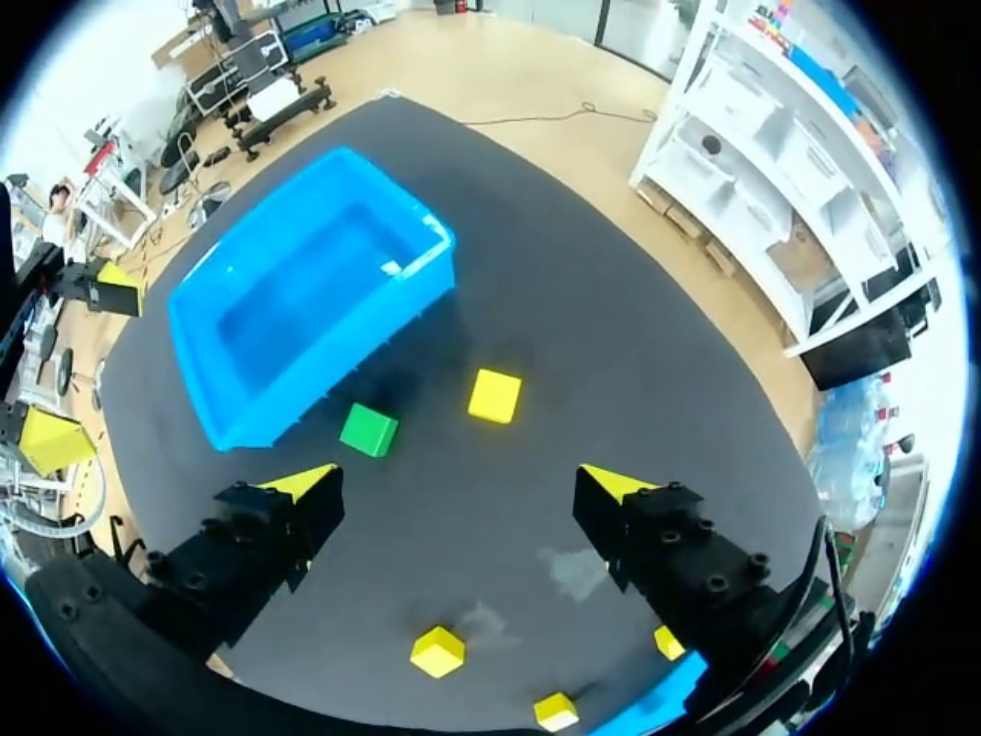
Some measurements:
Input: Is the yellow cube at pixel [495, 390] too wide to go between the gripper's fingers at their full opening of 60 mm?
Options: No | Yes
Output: No
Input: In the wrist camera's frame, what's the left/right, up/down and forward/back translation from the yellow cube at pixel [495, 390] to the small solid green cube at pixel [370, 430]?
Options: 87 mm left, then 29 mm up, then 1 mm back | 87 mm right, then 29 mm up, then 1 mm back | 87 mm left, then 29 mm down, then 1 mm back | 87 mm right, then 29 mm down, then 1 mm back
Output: 87 mm left, then 29 mm down, then 1 mm back
